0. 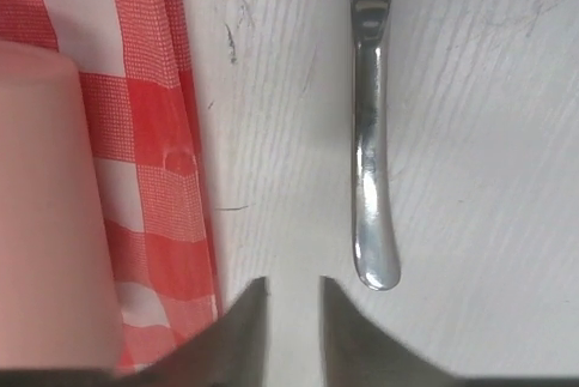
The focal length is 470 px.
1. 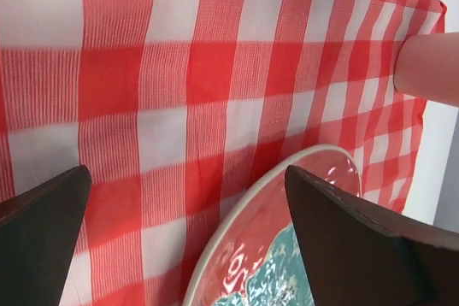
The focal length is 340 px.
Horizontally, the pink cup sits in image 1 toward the right.
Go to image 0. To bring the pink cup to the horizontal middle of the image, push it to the right.
